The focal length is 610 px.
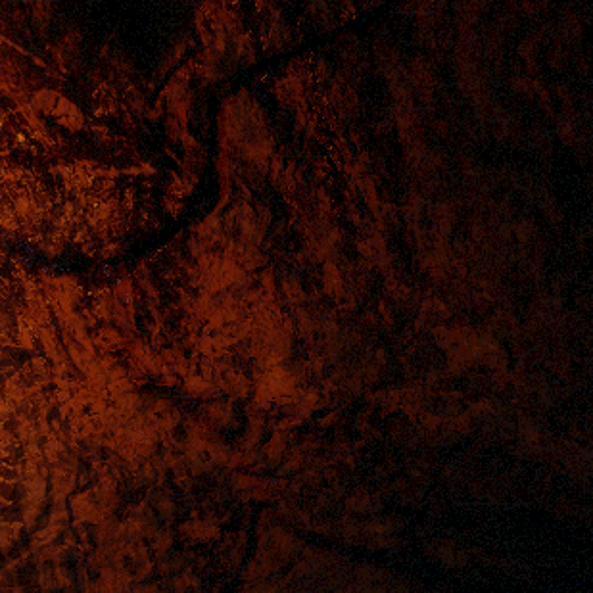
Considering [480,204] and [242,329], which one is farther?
[242,329]

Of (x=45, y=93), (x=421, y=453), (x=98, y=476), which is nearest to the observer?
(x=45, y=93)

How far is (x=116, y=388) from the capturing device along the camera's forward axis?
2.87 metres

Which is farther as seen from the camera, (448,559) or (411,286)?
(448,559)

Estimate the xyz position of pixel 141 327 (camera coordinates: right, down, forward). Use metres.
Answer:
(-0.69, 0.15, 2.77)

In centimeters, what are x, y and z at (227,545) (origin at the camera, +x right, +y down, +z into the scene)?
(-35, 126, 295)

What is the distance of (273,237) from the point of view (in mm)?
2652

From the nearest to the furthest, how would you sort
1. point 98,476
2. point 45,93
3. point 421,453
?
point 45,93, point 421,453, point 98,476

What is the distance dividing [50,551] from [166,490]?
625 millimetres

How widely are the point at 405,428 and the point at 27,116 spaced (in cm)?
203

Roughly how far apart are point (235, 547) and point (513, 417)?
1502 mm

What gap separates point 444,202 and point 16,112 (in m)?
1.74

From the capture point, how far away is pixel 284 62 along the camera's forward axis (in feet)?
8.56

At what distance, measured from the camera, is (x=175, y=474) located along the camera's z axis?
9.54 feet

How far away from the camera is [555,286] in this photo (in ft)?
8.14

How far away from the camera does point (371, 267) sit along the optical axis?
264cm

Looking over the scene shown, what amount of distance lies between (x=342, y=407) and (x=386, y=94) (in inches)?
51.4

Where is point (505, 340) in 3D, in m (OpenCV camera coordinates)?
(0.89, 0.20, 2.56)

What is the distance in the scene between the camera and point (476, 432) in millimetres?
2639

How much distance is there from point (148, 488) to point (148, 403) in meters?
0.43

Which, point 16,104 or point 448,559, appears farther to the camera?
point 448,559

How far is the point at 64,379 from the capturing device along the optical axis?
2869mm

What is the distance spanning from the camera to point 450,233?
258cm
